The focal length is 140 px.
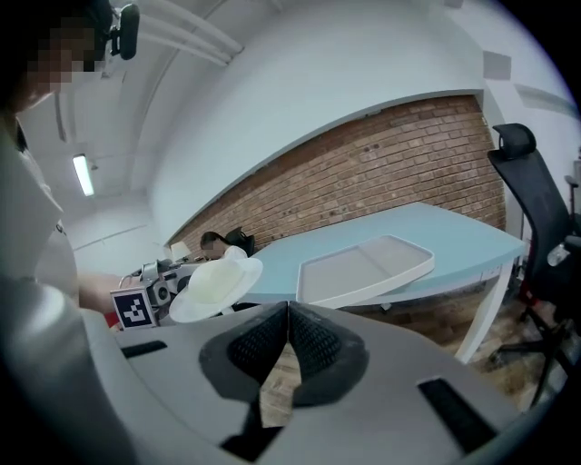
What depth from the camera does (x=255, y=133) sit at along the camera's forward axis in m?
0.950

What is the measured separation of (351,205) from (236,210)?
116.1cm

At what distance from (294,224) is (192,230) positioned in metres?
1.914

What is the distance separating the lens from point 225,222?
158.1 centimetres

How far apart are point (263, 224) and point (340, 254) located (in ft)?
3.341

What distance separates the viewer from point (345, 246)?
53.5 centimetres

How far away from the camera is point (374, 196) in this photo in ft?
2.804

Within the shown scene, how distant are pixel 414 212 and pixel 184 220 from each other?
2.581m

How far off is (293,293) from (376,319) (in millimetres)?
938

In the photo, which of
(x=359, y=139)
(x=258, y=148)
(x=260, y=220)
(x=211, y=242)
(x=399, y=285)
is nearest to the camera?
(x=399, y=285)

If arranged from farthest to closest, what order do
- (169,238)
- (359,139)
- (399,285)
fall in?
(169,238) > (359,139) > (399,285)

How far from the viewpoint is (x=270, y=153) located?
3.140 ft

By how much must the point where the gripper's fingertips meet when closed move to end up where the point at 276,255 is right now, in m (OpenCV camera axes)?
(-0.072, 0.080, 0.683)

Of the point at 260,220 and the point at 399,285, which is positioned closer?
the point at 399,285

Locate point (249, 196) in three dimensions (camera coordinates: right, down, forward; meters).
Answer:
(-0.409, -0.364, 1.318)

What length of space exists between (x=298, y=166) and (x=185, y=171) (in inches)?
60.67

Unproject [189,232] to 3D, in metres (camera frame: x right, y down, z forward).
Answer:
(-1.797, 0.000, 2.127)

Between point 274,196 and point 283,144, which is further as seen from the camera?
point 274,196

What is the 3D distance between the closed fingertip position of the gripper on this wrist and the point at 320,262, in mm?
338

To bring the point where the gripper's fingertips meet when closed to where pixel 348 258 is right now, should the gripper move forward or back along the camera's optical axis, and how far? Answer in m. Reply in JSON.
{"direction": "forward", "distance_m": 0.273}

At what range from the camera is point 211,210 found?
165.3 centimetres

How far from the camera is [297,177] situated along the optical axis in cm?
105.8

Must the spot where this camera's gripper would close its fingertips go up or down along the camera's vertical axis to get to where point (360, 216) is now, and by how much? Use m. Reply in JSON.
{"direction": "up", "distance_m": 0.173}

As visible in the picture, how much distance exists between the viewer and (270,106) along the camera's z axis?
831mm

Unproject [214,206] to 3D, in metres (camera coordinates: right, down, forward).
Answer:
(-0.955, -0.334, 1.595)

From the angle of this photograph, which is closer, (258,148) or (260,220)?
(258,148)

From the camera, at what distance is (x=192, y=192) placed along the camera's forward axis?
1.508 metres
